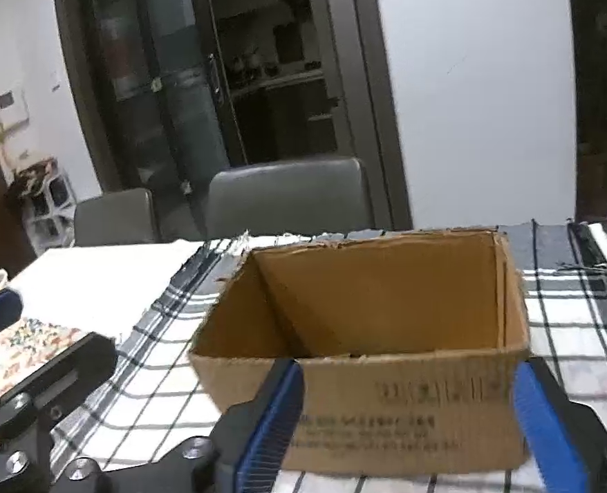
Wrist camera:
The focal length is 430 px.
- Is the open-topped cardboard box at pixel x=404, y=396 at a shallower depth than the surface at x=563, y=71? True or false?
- true
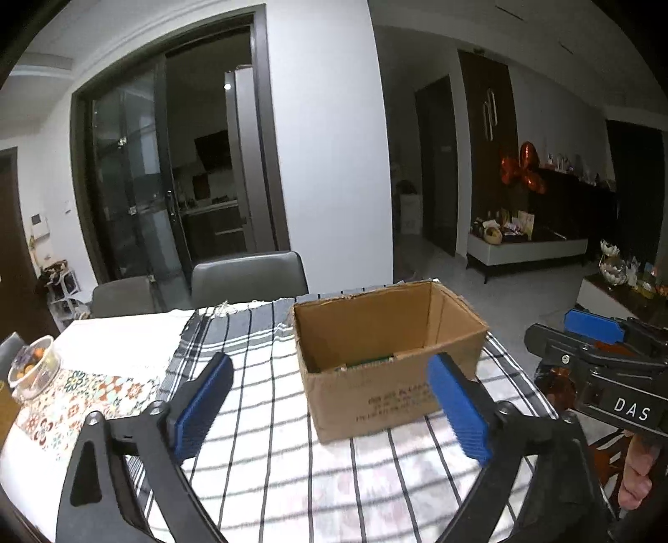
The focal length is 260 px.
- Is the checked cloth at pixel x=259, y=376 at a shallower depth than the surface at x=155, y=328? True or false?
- true
